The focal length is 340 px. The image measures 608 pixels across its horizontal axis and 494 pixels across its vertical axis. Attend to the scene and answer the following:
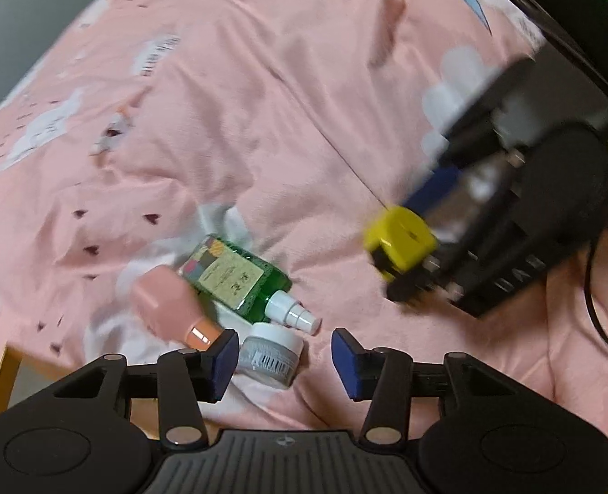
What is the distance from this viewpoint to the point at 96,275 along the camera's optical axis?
26.6 cm

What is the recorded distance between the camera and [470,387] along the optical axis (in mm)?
83

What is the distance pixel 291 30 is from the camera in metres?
0.263

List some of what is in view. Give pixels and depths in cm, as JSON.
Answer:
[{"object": "pink bedspread", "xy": [237, 111], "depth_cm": 27.6}, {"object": "small grey jar", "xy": [269, 354], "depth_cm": 21.0}, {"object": "green spray bottle", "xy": [237, 281], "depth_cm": 24.8}, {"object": "pink bottle", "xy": [167, 304], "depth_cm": 23.8}]

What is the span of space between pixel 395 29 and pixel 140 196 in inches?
10.48

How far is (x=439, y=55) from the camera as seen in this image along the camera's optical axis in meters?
0.222

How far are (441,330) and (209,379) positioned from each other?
0.167 metres

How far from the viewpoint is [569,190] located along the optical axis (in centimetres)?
9.1

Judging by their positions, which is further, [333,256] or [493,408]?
[333,256]

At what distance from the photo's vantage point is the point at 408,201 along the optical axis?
0.212 metres

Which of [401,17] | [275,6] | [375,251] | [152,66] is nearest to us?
[375,251]

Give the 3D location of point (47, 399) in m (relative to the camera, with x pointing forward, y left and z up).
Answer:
(0.057, 0.060, -0.036)

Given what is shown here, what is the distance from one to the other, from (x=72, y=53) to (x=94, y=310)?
82.1cm

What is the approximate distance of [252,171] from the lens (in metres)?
0.272

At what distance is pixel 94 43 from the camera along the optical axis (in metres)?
0.607

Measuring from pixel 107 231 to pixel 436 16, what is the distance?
1.096 ft

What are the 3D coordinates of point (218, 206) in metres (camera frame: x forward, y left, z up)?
(0.277, 0.071, 0.034)

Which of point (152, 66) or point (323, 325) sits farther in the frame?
point (152, 66)
